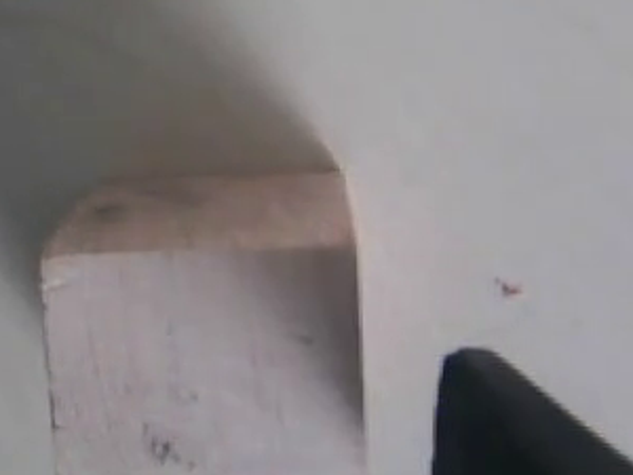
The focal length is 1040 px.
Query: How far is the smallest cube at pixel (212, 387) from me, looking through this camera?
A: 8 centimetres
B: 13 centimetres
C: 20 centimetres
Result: B
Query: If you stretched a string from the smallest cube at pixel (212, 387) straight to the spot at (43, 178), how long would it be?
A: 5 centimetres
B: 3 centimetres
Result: A
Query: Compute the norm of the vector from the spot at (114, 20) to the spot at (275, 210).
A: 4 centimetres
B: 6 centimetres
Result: A
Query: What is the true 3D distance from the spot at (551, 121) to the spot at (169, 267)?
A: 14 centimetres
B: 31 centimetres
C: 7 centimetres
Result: C
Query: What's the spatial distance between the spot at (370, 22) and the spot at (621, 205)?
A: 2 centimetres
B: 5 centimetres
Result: B
